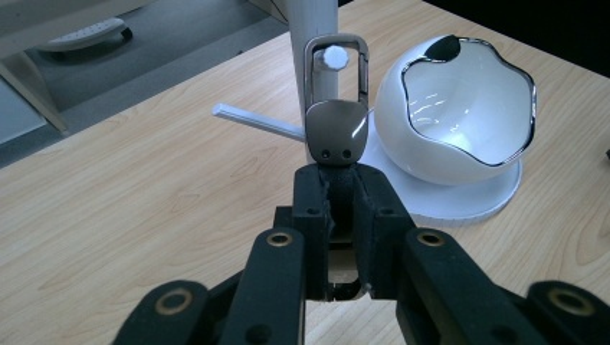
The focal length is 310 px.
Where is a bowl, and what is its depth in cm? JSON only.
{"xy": [456, 99], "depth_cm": 31.2}
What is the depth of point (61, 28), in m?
1.039
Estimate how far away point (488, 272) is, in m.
0.257
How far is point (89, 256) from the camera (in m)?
0.287
